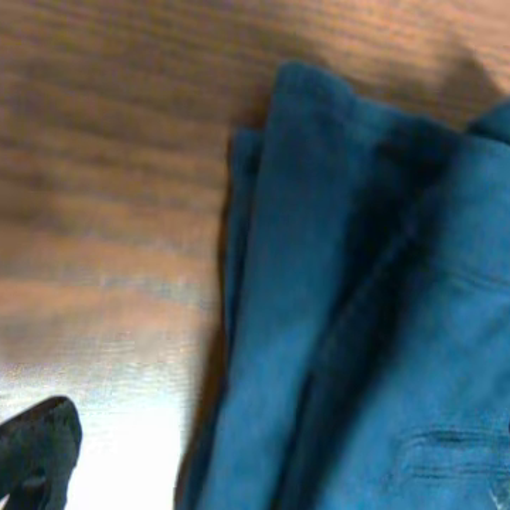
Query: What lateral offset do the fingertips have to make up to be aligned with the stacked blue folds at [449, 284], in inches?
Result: Right 2.4 in.
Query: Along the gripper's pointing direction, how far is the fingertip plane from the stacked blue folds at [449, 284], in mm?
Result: 91 mm.
